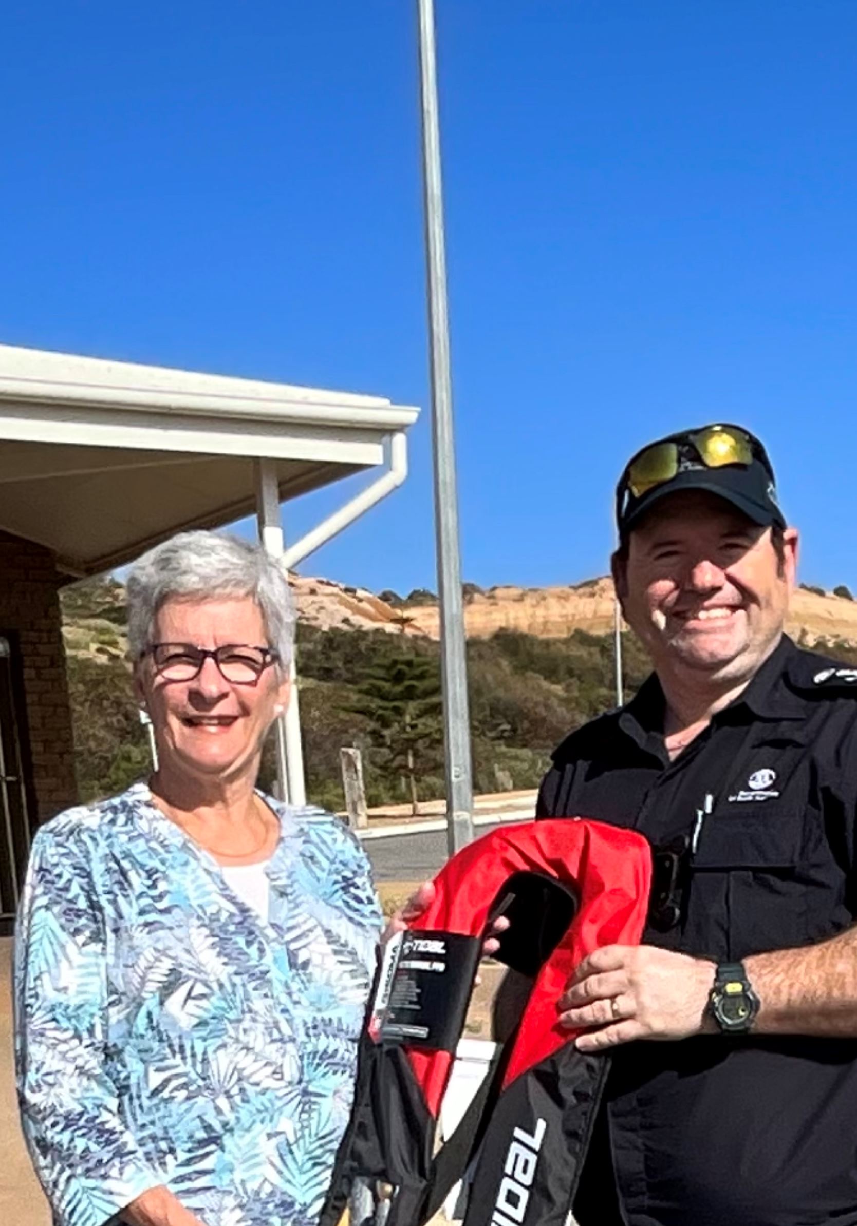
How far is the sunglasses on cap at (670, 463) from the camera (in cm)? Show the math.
Opposite edges: (617, 485), (771, 469)
Actual size ~ 24.9 cm
Apparent size = sqrt((771 - 617)**2 + (485 - 469)**2) = 155 px
Focal length ~ 1420 px
Depth = focal length * actual size / apparent size = 1420 * 24.9 / 155 = 228.1 cm
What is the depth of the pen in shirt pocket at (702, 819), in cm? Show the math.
Opposite edges: (712, 794), (690, 850)
Actual size ~ 9.0 cm
Apparent size = sqrt((712 - 690)**2 + (850 - 794)**2) = 60 px
Depth = focal length * actual size / apparent size = 1420 * 9.0 / 60 = 213.0 cm
